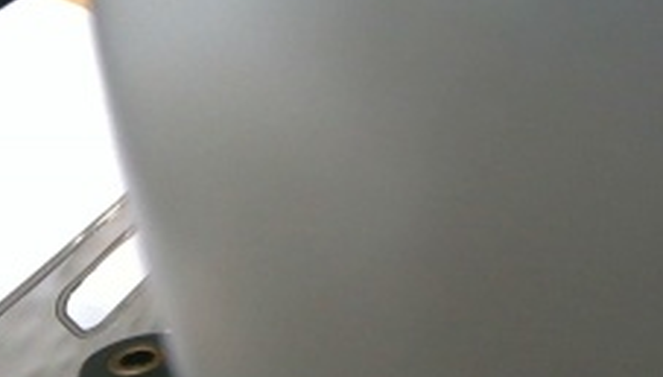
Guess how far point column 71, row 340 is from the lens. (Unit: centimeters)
23.5 centimeters.

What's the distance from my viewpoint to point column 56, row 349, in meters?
0.230 meters.

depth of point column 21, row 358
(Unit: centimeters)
21.9 centimeters.

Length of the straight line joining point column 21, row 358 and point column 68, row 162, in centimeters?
16.0 centimeters.

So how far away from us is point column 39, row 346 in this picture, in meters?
0.225 meters.

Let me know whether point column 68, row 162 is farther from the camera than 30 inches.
No.

